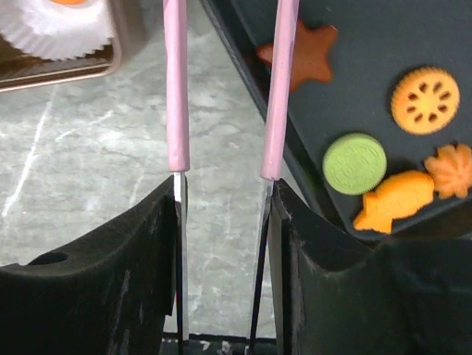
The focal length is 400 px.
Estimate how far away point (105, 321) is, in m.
0.07
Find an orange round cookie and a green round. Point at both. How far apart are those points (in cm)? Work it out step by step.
Orange round cookie: at (425, 98), depth ≈ 26.4 cm
Green round: at (354, 158), depth ≈ 27.9 cm
Offset in the image plane ≈ 5.9 cm
Depth offset = 27.9 - 26.4 = 1.5 cm
Straight-line distance = √(offset in the image plane² + depth offset²) = √(5.9² + 1.5²) = 6.1 cm
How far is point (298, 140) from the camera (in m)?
0.28
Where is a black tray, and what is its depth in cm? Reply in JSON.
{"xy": [414, 19], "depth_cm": 25.5}
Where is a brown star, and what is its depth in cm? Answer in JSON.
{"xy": [310, 69], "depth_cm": 25.1}
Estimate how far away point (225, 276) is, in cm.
32.3
